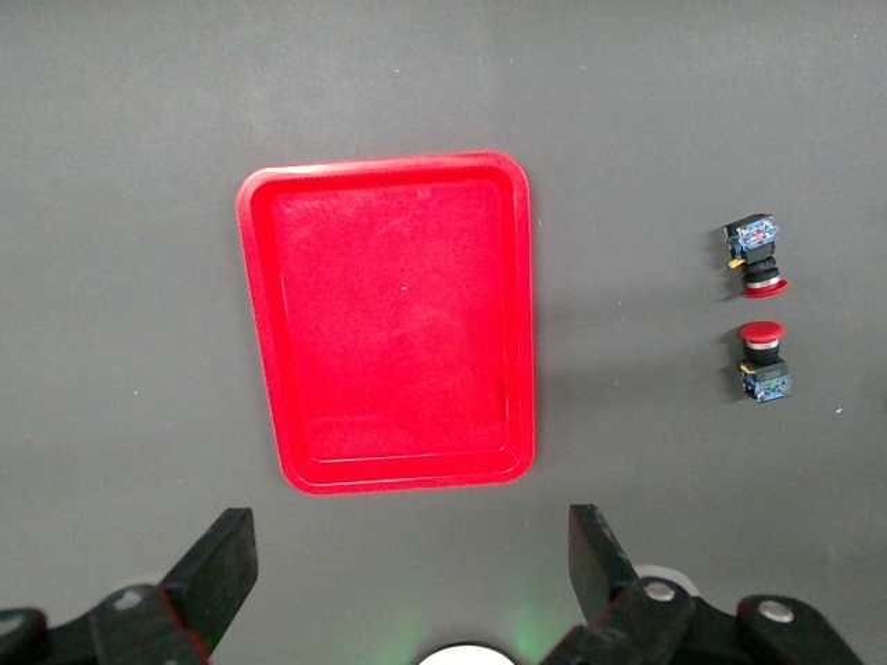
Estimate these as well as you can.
Prompt: Would the red tray make it through a 60 cm-wide passage?
Response: yes

Prompt: What depth would a depth sensor at the camera report for the red tray? Give it in cm. Round it.
Response: about 52 cm

